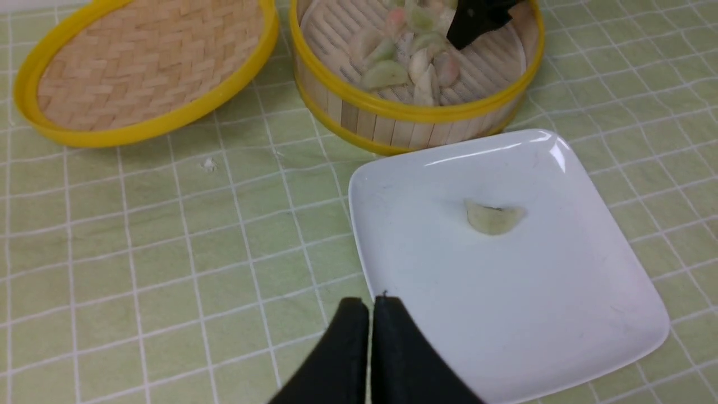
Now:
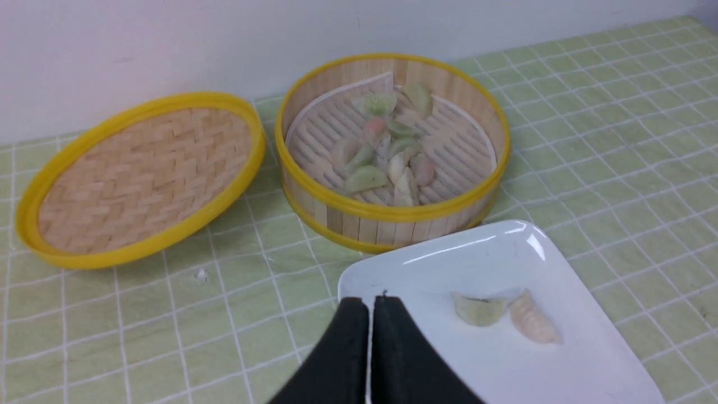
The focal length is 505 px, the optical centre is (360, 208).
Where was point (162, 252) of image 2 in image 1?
[168, 138]
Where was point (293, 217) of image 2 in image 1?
[305, 113]
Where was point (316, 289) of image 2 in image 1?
[325, 187]
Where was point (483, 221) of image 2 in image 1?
[505, 129]
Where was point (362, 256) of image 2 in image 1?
[375, 157]
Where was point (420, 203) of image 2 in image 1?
[441, 104]
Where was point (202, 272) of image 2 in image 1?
[209, 162]
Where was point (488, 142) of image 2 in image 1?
[519, 44]
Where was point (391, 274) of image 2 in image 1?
[404, 179]
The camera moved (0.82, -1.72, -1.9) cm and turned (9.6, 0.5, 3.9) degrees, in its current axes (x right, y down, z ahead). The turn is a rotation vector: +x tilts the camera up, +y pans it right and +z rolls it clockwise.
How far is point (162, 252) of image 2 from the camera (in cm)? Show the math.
In image 1: (168, 138)
Lens distortion: small
With the camera's turn undone = (168, 138) rotated by (-9.6, -0.5, -3.9) degrees = (163, 236)
Shift in y = 236 - 252 = -16 px
Pixels from centre = 236 - 208 = 28 px
Depth = (focal length * move down - pixels from centre * move ahead) / shift = (505 * (-1.72) - 28 * (-1.9)) / (-16) = (-868.6 - (-53.2)) / (-16) = -815.4 / (-16) = 51.0 cm
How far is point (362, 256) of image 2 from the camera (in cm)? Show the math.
In image 1: (375, 157)
Lens distortion: small
With the camera's turn undone = (375, 157) rotated by (-9.6, -0.5, -3.9) degrees = (370, 241)
Shift in y = 241 - 256 = -15 px
Pixels from centre = 241 - 208 = 33 px
Depth = (focal length * move down - pixels from centre * move ahead) / shift = (505 * (-1.72) - 33 * (-1.9)) / (-15) = (-868.6 - (-62.7)) / (-15) = -805.9 / (-15) = 53.7 cm
